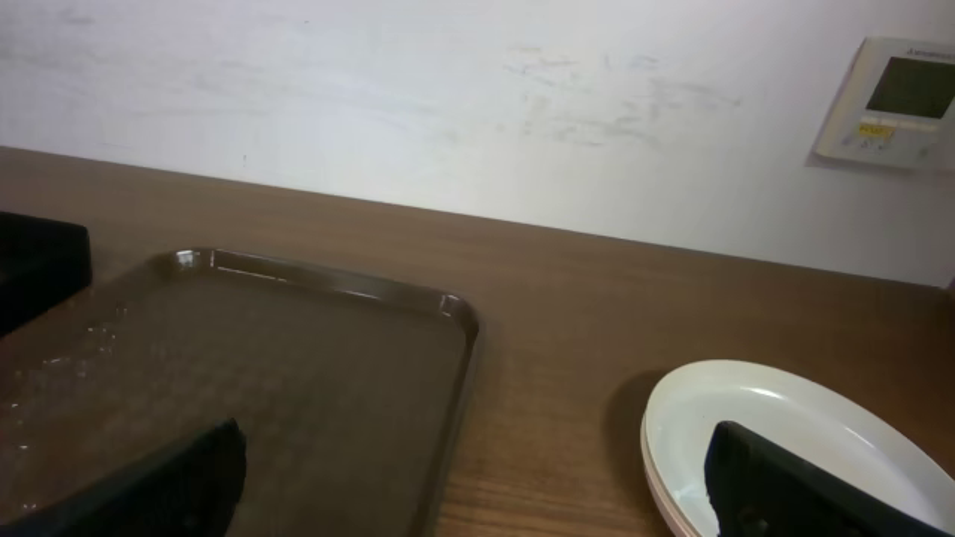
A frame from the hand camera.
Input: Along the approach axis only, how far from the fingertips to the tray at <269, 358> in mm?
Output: In the gripper's forward direction, the gap from the tips to the tray at <269, 358> measures 220 mm.
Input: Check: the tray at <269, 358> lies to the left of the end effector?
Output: yes
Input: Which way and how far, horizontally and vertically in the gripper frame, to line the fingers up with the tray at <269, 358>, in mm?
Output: In the gripper's own frame, pointing the fingers straight at the tray at <269, 358> calls for a shift of 150 mm to the left and 137 mm down.
